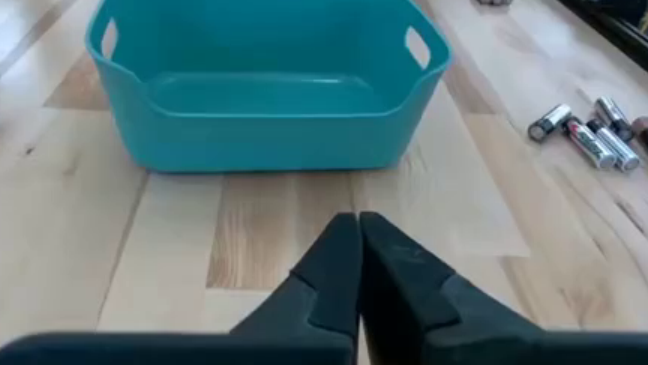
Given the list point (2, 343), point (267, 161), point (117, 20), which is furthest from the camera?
point (117, 20)

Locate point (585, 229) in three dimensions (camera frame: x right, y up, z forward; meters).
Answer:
(0.157, -0.028, 0.299)

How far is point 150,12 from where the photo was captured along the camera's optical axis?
363mm

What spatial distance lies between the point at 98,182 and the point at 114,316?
0.310 ft

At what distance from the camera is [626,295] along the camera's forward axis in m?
0.264

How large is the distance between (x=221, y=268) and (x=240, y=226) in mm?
31

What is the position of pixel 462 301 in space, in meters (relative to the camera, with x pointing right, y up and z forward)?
(0.019, -0.016, 0.068)

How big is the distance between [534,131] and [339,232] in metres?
0.318

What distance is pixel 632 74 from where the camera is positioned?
0.484m

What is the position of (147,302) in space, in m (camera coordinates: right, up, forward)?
(-0.081, -0.055, 0.223)

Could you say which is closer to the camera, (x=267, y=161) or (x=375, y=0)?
(x=267, y=161)

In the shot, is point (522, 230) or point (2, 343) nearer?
point (2, 343)

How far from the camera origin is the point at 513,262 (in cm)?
27.2

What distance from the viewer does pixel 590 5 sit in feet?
1.959

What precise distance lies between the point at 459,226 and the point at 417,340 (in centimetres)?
23.4

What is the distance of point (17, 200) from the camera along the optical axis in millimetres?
259

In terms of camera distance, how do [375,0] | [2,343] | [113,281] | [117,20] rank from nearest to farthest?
[2,343], [113,281], [117,20], [375,0]

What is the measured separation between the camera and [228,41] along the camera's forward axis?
38.8cm

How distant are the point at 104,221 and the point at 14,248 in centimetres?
4.3

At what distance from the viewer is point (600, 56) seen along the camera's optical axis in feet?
1.683

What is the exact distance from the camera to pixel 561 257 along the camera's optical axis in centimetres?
27.9

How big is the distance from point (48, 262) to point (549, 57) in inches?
18.77

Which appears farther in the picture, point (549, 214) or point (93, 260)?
point (549, 214)
